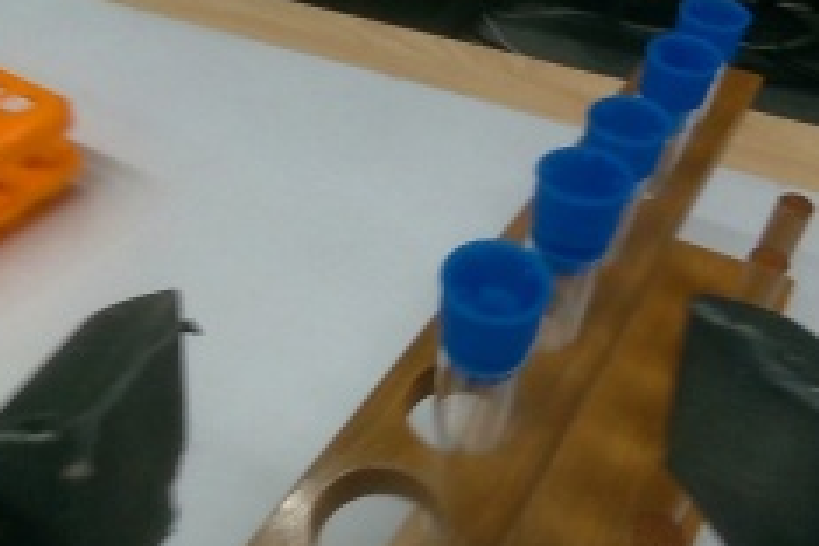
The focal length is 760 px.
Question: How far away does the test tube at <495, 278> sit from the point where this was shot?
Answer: 0.114 m

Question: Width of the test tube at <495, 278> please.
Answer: 0.013 m

